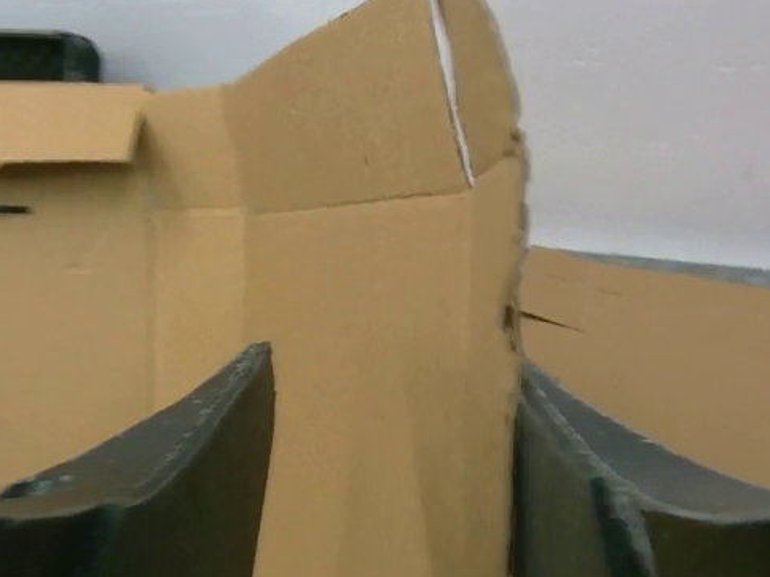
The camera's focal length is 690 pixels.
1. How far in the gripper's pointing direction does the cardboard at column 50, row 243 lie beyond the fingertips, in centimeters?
13.3 centimeters
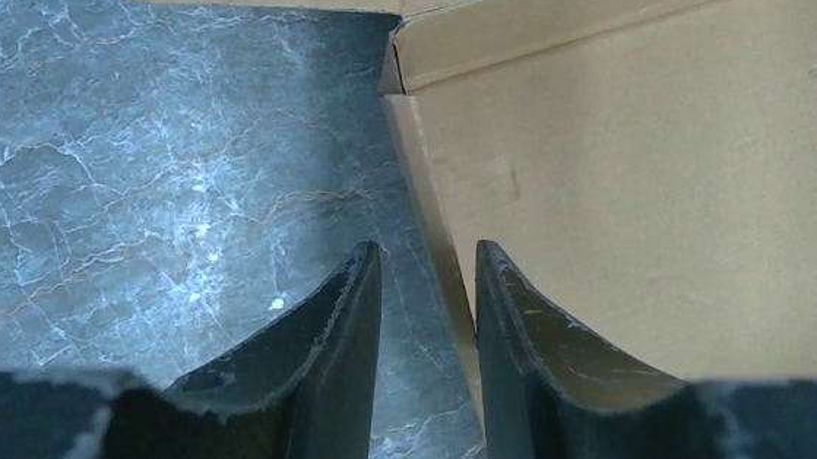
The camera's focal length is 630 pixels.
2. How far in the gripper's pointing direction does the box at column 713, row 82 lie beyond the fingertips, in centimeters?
7.9 centimeters
